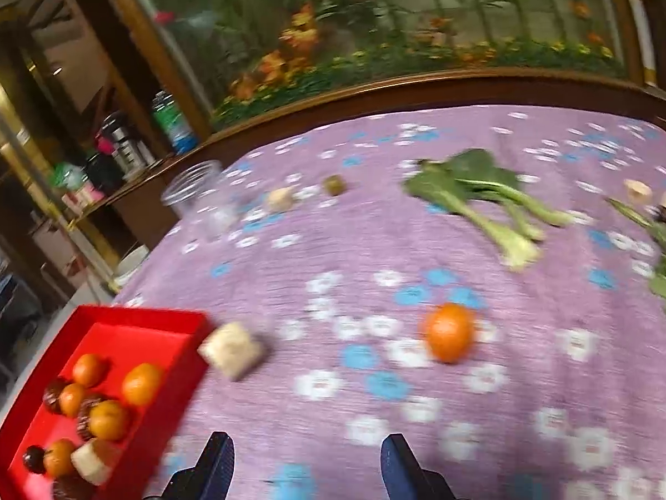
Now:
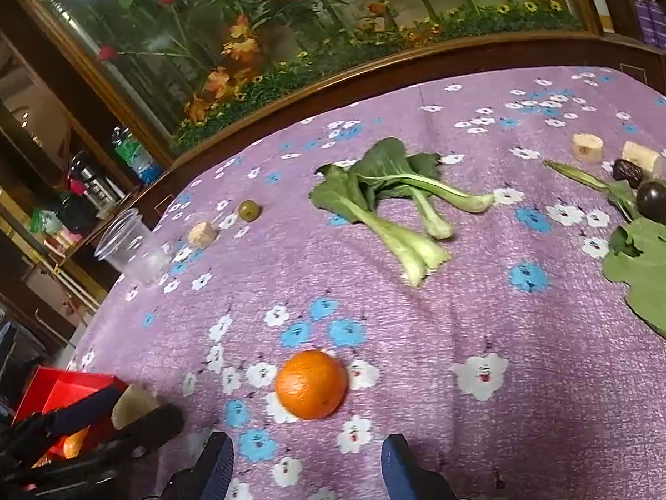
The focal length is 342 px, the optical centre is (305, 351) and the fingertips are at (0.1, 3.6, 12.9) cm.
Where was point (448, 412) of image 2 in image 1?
[557, 366]
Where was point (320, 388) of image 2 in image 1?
[464, 335]
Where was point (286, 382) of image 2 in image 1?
[438, 327]
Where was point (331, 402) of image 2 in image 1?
[464, 350]
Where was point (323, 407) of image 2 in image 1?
[460, 352]
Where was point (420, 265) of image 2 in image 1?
[523, 256]
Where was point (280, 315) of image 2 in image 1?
[392, 277]
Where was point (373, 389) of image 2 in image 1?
[495, 343]
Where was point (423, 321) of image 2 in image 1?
[529, 298]
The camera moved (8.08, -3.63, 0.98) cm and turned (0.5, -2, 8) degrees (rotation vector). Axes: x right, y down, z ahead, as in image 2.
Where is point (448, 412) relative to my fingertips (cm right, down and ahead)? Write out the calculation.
In image 1: (557, 366)
Lens distortion: too large to triangulate
Depth by eye ≈ 13.5 cm
Right of the camera ≈ 6.1 cm
Down from the camera ≈ 2.6 cm
From the fingertips = (right, down, depth) - fingertips = (6.1, 2.6, 13.5) - (0.1, 3.6, 12.9) = (6.0, -1.0, 0.6) cm
Would the fingertips close on that exact spot? no
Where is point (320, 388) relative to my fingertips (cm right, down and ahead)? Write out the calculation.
In image 1: (464, 335)
Lens distortion: too large to triangulate
Depth by eye ≈ 14.8 cm
Right of the camera = (x - centre x) × depth / focal length = (320 - 305) × 14.8 / 342 = 0.6 cm
Down from the camera = (y - centre y) × depth / focal length = (388 - 351) × 14.8 / 342 = 1.6 cm
From the fingertips = (right, down, depth) - fingertips = (0.6, 1.6, 14.8) - (0.1, 3.6, 12.9) = (0.5, -2.0, 1.9) cm
Would the fingertips close on that exact spot? no
